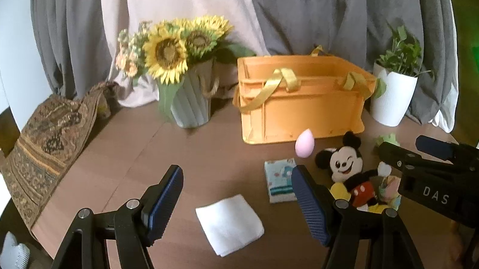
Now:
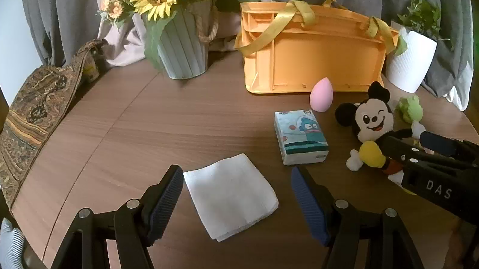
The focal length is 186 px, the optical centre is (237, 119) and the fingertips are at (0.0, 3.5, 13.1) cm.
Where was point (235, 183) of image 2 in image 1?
[233, 216]
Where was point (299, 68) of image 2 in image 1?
[286, 122]
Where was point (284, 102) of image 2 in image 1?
[274, 150]
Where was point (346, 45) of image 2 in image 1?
[326, 99]
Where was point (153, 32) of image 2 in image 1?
[165, 93]
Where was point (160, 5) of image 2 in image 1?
[170, 71]
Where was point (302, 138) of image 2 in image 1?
[283, 183]
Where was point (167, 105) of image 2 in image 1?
[177, 151]
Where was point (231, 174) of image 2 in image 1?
[230, 209]
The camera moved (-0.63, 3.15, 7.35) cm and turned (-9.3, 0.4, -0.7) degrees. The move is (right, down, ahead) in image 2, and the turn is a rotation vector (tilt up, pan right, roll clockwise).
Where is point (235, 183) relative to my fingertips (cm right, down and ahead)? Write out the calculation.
In image 1: (233, 216)
Lens distortion: too large to triangulate
Estimated depth ≈ 18.4 cm
Right of the camera ≈ -0.1 cm
Down from the camera ≈ 6.7 cm
Offset = (right, down, depth) − fingertips = (-0.1, 6.7, 18.4) − (0.0, 3.5, 13.1) = (-0.1, 3.2, 5.3) cm
Is that point where the fingertips would close? no
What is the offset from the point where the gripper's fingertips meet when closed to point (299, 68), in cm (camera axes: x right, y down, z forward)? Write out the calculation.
In image 1: (286, 122)
Lens distortion: too large to triangulate
Estimated depth ≈ 28.4 cm
Right of the camera ≈ 10.3 cm
Down from the camera ≈ -8.2 cm
Offset = (right, down, depth) − fingertips = (10.3, -8.2, 28.4) − (0.0, 3.5, 13.1) = (10.3, -11.7, 15.3) cm
Is that point where the fingertips would close? no
